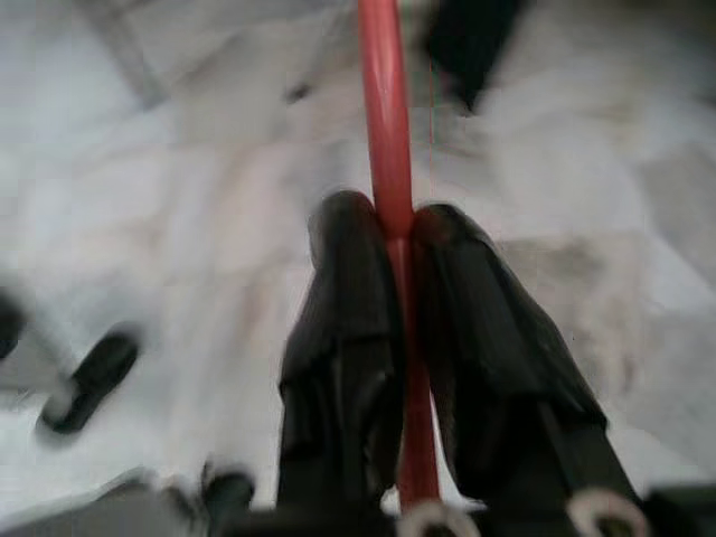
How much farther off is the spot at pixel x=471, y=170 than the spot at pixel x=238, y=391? 0.189 m.
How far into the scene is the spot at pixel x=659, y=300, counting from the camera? 0.849 m.
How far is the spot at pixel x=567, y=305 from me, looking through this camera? 0.834 m.
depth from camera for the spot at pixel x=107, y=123 0.944 m.
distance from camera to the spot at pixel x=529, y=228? 0.882 m.
